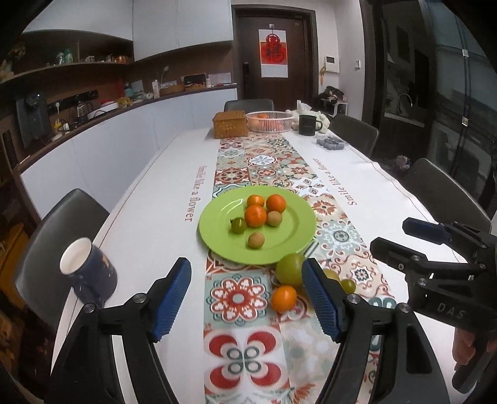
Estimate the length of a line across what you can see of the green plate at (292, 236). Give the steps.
Real size: about 21.9 cm
Edges: (198, 225), (316, 225)
Size in the image = 316 - 198 = 118 px
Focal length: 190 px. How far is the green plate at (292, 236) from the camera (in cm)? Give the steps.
Depth = focal length * real size / size in the image = 190 * 21.9 / 118 = 35.3 cm
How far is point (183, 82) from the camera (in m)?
1.677
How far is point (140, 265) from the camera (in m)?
0.306
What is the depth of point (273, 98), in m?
2.092
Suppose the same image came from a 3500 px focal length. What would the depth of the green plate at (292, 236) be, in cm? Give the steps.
Depth = focal length * real size / size in the image = 3500 * 21.9 / 118 = 649.6 cm
